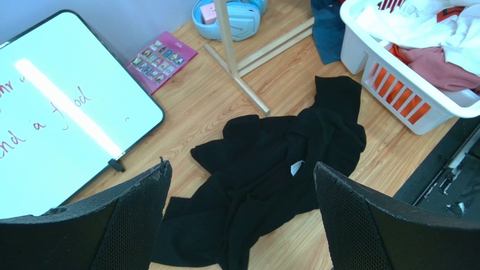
(1) The white laundry basket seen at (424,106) — how far ahead of the fingertips along the approach axis?
Options: 13.4 centimetres | 24.8 centimetres
Solution: 24.8 centimetres
(2) What distance is the white label from the robot's fingertips?
Options: 18.9 centimetres | 30.7 centimetres
Solution: 30.7 centimetres
(3) How far do I shift left or right to line up with the white laundry basket?
Options: left by 33.0 centimetres | right by 33.0 centimetres
Solution: right by 33.0 centimetres
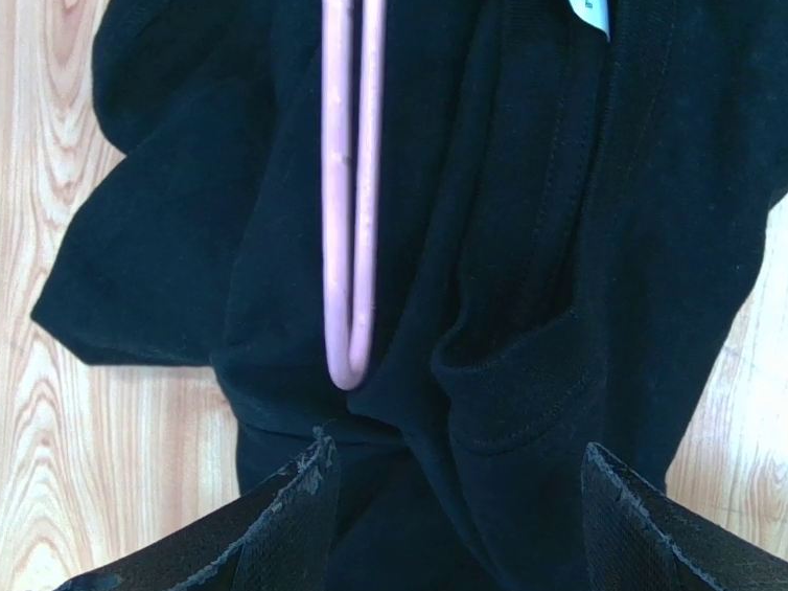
(4) The black t-shirt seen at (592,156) — how far ahead of the fingertips along the approach axis?
Options: 6.7 centimetres | 4.2 centimetres
Solution: 6.7 centimetres
(5) How far do I shift left or right to line up with the black t-shirt?
Options: right by 3.1 centimetres | left by 3.1 centimetres
Solution: right by 3.1 centimetres
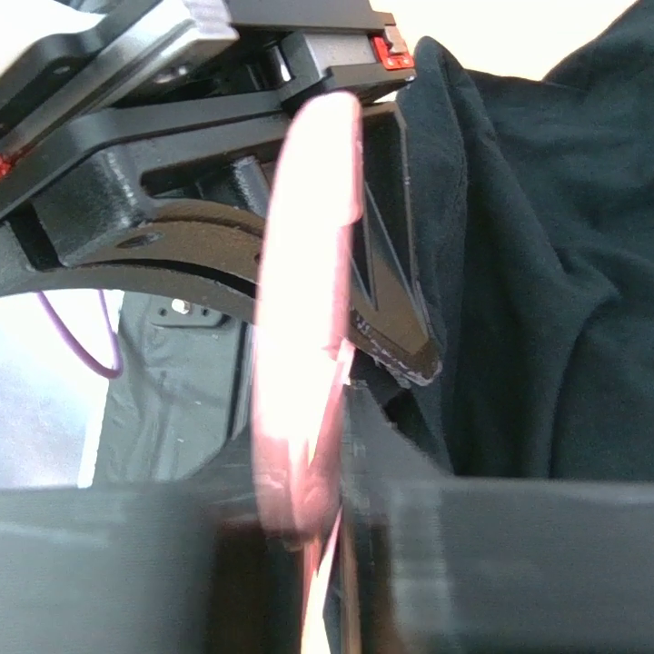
(6) The t-shirt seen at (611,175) — how far ahead of the fingertips along the approach axis?
Options: 9.1 centimetres | 16.4 centimetres | 5.0 centimetres | 2.8 centimetres
Solution: 16.4 centimetres
(7) How far do I shift left or right to line up with the t-shirt?
Options: right by 14.2 centimetres | left by 14.2 centimetres
Solution: right by 14.2 centimetres
